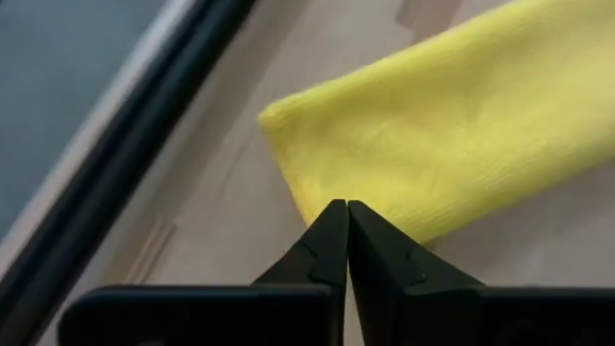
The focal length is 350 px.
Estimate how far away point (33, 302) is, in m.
0.145
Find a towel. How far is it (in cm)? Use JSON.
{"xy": [444, 132], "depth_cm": 14.5}
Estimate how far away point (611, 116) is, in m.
0.138
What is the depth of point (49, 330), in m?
0.153
